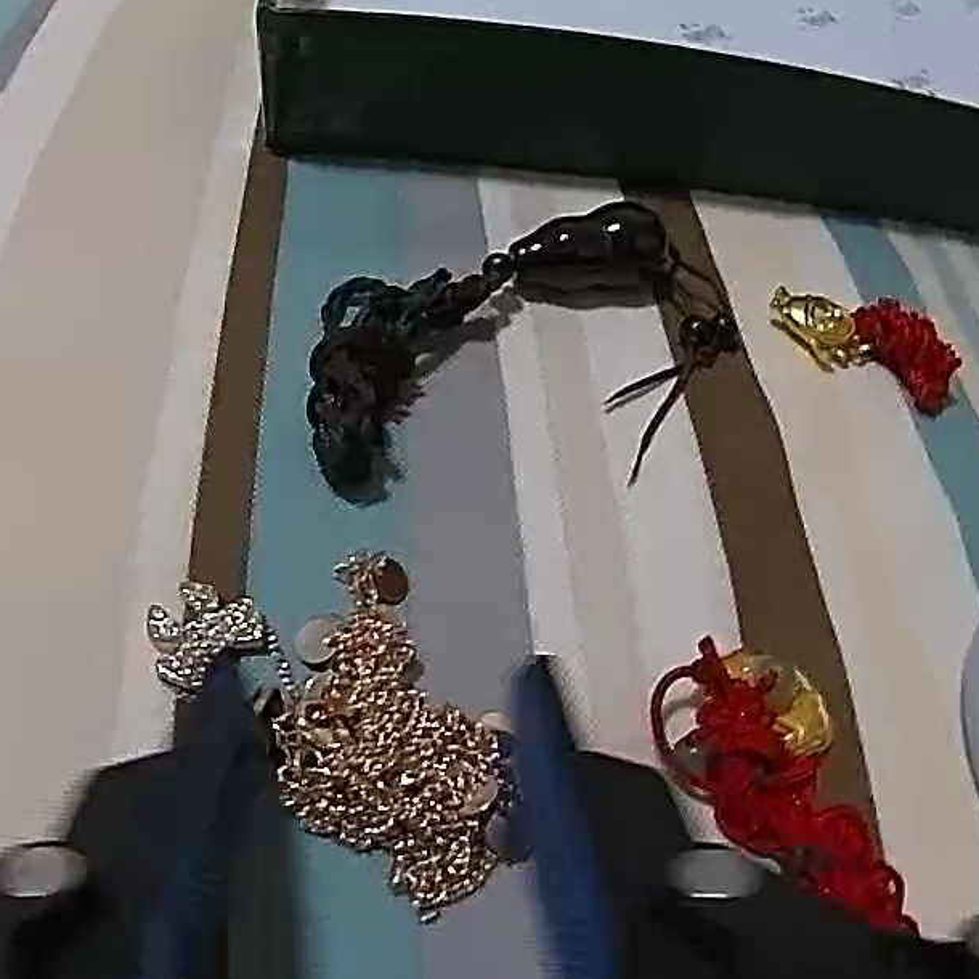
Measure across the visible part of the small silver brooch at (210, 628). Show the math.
Physical span ≈ 1.6 cm
Edge pixels: (155, 657), (255, 605)
Apparent span = sqrt((255 - 155)^2 + (657 - 605)^2) = 113 px
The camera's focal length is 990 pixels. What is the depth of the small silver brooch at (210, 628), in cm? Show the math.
Depth = focal length * physical span / apparent span = 990 * 1.6 / 113 = 14.0 cm
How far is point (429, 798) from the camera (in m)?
0.12
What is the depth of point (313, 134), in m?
0.21
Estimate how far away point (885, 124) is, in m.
0.20
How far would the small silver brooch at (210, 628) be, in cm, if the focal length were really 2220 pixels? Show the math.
Depth = focal length * physical span / apparent span = 2220 * 1.6 / 113 = 31.4 cm
